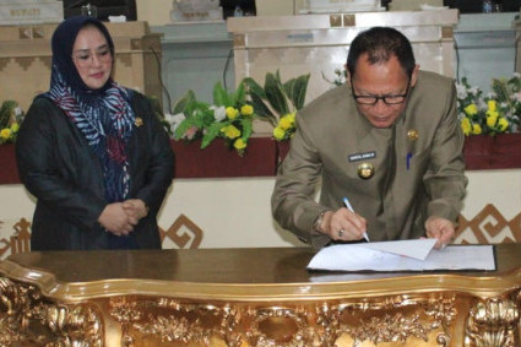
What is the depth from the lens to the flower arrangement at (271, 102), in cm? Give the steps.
Opposite edges: (277, 71), (277, 141)
True size across the view ≈ 29.1 cm
Size in pixels = 141 − 71 = 70 px
Focal length ≈ 1010 px
Depth = focal length × true size ÷ size in pixels = 1010 × 29.1 ÷ 70 = 419.9 cm
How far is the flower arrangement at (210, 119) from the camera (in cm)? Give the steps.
Opposite edges: (167, 117), (255, 116)
True size across the view ≈ 35.8 cm
Size in pixels = √((255 − 167)² + (117 − 116)²) = 88 px
Depth = focal length × true size ÷ size in pixels = 1010 × 35.8 ÷ 88 = 410.9 cm
